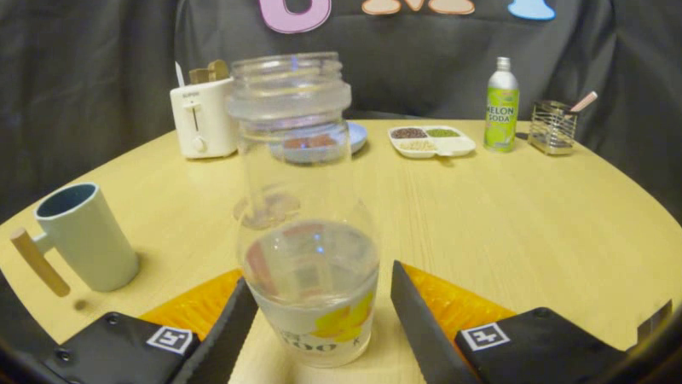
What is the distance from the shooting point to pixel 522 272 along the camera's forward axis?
204 millimetres

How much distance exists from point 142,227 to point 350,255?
0.328 m

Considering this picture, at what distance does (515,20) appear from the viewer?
0.522m

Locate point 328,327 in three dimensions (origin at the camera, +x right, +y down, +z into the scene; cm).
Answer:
(-0.5, 6.8, 10.8)

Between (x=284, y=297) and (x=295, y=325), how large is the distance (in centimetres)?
2.2

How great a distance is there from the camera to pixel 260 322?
18.3cm

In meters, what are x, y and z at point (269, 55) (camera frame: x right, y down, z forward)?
(-0.238, -0.515, 0.805)

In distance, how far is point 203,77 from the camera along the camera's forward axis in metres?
0.496

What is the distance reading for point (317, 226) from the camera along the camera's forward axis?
9.5 centimetres

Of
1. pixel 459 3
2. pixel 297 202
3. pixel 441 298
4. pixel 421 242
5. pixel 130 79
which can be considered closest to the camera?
pixel 297 202

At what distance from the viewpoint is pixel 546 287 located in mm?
182

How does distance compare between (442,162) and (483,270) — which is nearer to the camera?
(483,270)

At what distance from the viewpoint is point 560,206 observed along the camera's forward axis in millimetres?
279

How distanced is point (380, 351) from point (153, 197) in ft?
1.316

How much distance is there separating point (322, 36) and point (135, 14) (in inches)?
27.46

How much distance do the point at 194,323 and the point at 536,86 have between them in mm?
920

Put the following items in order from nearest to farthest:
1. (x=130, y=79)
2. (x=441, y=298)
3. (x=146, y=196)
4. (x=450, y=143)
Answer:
(x=441, y=298)
(x=146, y=196)
(x=450, y=143)
(x=130, y=79)

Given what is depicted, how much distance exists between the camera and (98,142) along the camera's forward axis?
588 millimetres

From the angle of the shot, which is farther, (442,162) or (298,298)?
(442,162)

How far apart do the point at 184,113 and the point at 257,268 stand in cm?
49.0

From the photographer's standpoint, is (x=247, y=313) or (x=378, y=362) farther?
(x=378, y=362)

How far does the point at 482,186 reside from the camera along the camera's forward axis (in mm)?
344

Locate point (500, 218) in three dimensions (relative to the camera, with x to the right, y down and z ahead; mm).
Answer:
(181, 39, 281)
